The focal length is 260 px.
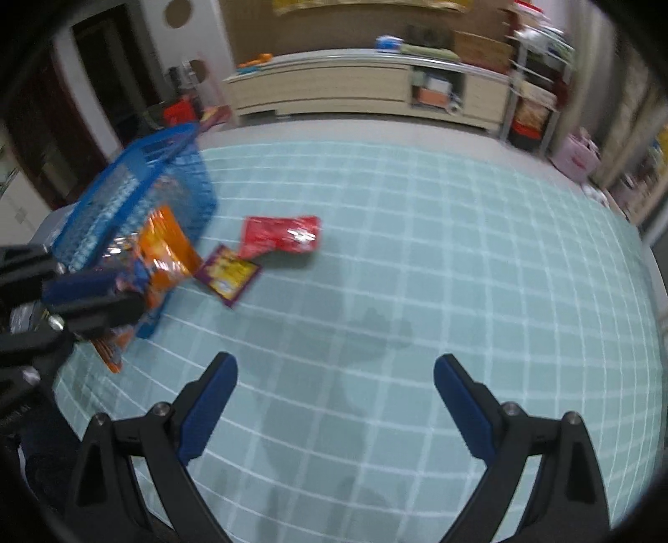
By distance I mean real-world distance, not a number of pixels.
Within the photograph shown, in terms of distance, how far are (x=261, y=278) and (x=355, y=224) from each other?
4.98 inches

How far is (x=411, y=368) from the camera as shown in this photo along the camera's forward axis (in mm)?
214

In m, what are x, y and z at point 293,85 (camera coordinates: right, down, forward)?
(-0.256, -1.173, 1.162)

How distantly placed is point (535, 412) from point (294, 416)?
0.776ft

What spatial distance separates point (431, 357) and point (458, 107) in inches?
59.94

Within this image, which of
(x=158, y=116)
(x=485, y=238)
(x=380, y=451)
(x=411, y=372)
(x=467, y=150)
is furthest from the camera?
(x=158, y=116)

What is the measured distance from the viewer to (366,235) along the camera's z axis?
0.291 m

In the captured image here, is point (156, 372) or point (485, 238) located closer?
point (156, 372)

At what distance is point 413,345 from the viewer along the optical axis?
0.224 meters

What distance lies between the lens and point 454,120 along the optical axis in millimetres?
1172

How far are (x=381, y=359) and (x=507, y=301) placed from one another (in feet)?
0.506

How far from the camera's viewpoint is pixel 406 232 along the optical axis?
289 mm

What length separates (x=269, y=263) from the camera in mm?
284

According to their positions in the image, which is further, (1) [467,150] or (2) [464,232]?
(1) [467,150]

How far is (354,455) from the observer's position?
0.180 meters

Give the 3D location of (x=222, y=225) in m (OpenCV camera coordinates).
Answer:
(-0.159, -0.082, 0.324)

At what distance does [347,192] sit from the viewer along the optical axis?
33.0 centimetres

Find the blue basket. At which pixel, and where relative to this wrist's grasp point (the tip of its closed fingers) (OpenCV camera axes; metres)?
[142, 184], offset (-0.191, -0.134, 0.052)
